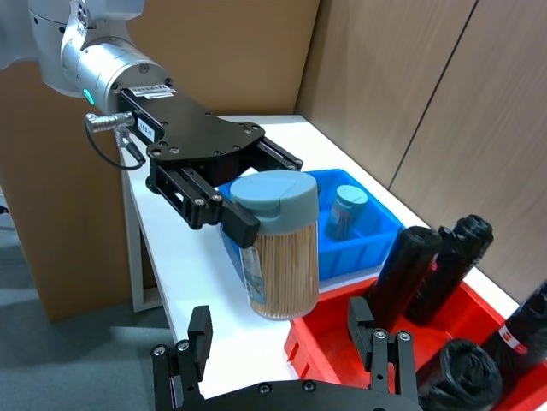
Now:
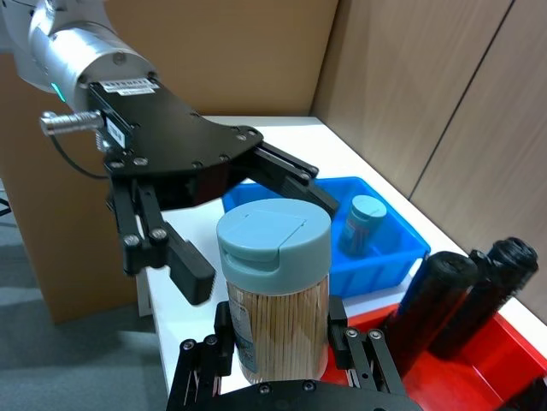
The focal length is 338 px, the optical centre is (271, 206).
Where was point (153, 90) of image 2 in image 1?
[172, 94]
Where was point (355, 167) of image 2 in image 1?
[339, 161]
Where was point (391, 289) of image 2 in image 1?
[373, 269]
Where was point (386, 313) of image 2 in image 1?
[369, 284]
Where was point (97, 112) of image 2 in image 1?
[129, 113]
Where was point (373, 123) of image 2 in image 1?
[353, 120]
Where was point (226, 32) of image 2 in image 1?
[215, 35]
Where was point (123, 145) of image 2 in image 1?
[153, 140]
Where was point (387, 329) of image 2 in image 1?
[370, 297]
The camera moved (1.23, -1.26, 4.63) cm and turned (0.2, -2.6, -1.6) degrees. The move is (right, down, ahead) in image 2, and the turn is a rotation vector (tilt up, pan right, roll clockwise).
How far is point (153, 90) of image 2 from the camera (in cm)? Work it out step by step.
Match in image 1: (172, 94)
Lens distortion: small
Without the rotation = (172, 94) rotated by (-0.2, 2.6, 1.6) degrees = (192, 94)
Shift in x = 192 - 153 = 39 px
Pixels from centre = 192 - 271 = -79 px
Depth = (focal length * move right - pixels from centre * move ahead) / shift = (338 * 1.23 - (-79) * 4.63) / 39 = (415.74 - (-365.77)) / 39 = 781.51 / 39 = 20.0 cm
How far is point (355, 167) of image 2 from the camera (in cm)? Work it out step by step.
Match in image 1: (339, 161)
Lens distortion: small
Without the rotation = (339, 161) rotated by (-0.2, 2.6, 1.6) degrees = (356, 164)
Shift in y = 164 - 167 = -3 px, too small to triangulate
Depth ~ 73.7 cm
